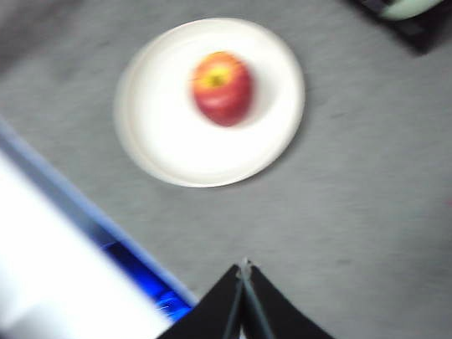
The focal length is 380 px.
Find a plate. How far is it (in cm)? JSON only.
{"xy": [166, 126], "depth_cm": 43.5}
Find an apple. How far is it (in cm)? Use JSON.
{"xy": [223, 88], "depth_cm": 37.8}
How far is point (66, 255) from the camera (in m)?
0.406
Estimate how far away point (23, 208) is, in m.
0.422
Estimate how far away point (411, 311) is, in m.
0.381
